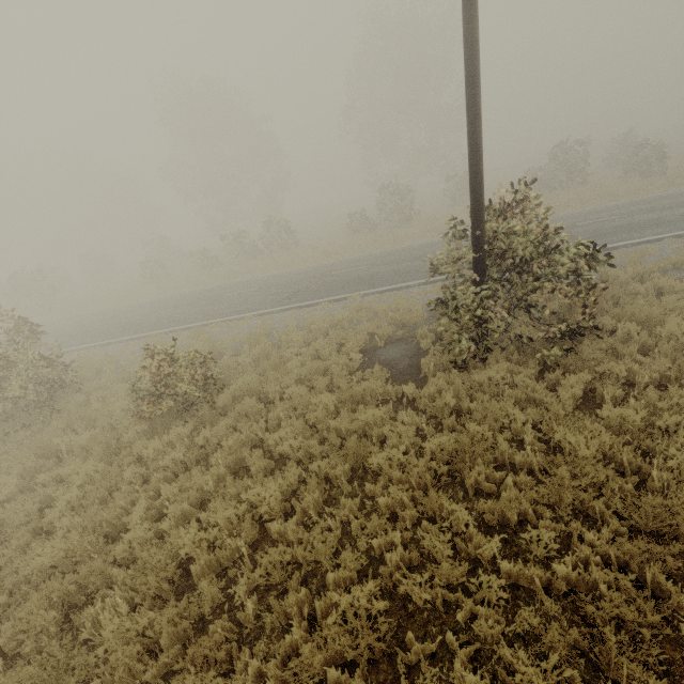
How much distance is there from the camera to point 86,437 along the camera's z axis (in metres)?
8.63

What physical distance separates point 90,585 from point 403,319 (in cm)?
901

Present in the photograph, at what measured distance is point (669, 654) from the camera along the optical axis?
10.8 feet

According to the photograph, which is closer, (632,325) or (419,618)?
(419,618)

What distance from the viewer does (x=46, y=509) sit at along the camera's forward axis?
22.5 feet

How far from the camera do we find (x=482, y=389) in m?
7.04

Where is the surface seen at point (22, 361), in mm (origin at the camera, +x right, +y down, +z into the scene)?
(-9452, 586, 10133)

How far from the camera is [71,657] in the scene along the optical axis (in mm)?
4293

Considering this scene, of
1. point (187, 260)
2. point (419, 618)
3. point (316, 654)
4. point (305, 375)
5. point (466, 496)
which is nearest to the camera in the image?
point (316, 654)

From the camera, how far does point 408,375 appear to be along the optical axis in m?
8.57

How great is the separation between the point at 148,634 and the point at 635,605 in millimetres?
5650

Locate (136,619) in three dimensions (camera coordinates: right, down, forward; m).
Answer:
(-2.64, 3.56, 4.39)

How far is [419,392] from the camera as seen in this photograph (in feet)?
25.7

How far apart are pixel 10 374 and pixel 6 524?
5.42m

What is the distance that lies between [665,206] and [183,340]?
21861 millimetres

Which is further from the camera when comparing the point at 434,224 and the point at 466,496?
the point at 434,224

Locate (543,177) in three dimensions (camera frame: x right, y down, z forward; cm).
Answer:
(1601, -1303, 2717)

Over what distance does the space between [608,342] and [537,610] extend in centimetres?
608

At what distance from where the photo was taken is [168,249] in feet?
109

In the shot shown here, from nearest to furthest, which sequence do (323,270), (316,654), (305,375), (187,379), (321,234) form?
(316,654)
(187,379)
(305,375)
(323,270)
(321,234)
